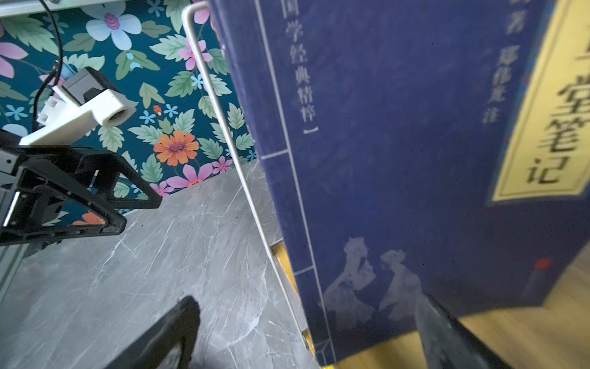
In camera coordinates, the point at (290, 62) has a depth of 2.5 in.
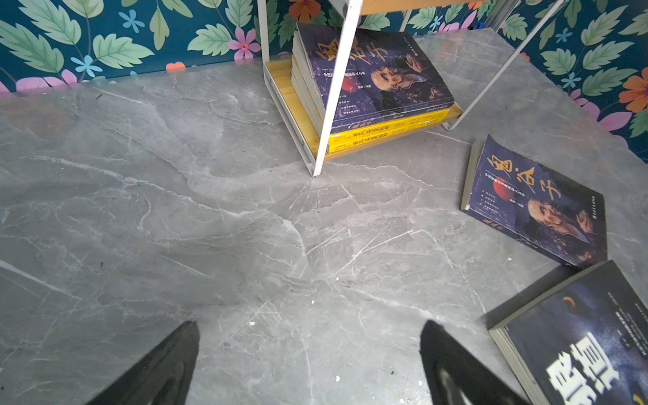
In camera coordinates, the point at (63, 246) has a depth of 10.0 in.
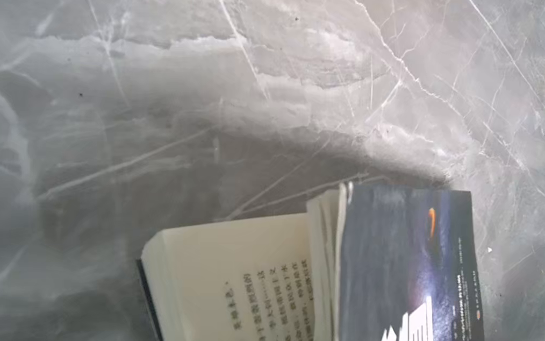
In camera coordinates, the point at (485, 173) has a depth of 11.1 in.
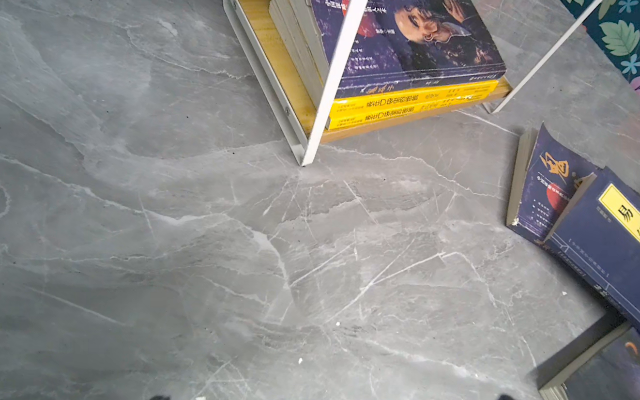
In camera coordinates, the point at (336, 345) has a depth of 9.6 in.
